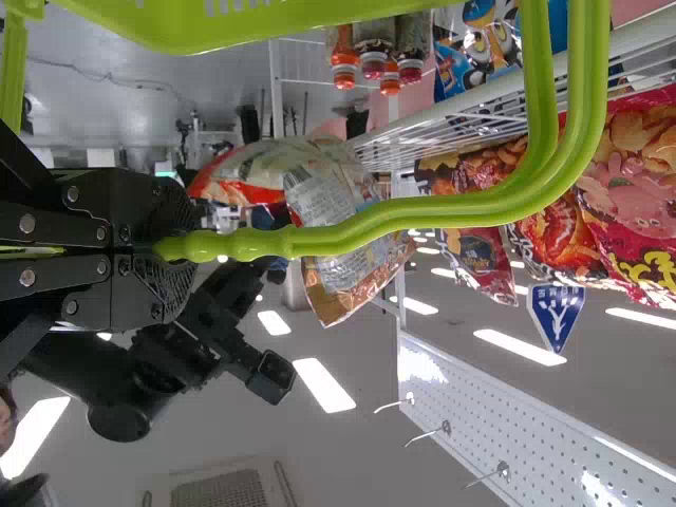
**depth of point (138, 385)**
About 35.7 cm.

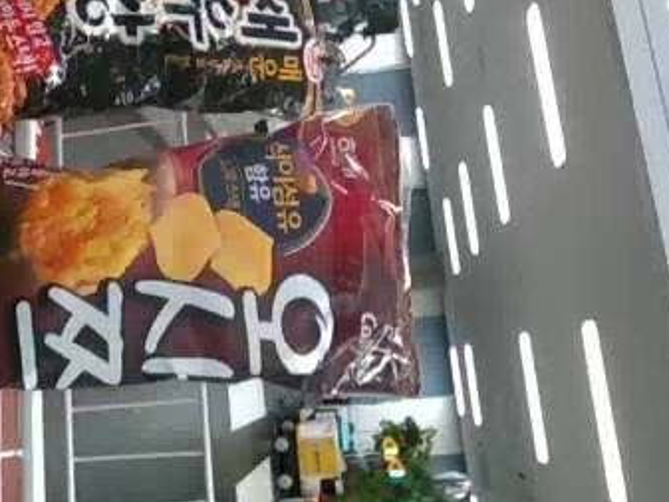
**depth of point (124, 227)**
About 35.8 cm.

